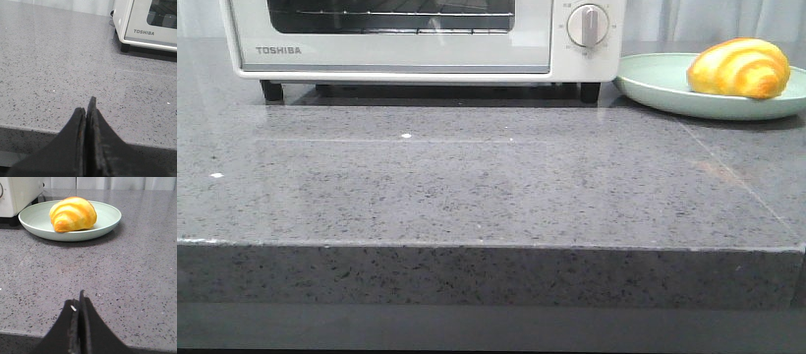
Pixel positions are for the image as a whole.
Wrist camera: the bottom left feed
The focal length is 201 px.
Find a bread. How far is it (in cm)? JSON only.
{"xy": [72, 214], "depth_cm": 31.1}
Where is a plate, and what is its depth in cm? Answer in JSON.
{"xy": [108, 216], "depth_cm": 41.5}
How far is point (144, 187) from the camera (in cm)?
69.1
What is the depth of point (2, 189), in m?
0.35
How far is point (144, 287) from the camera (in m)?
0.24
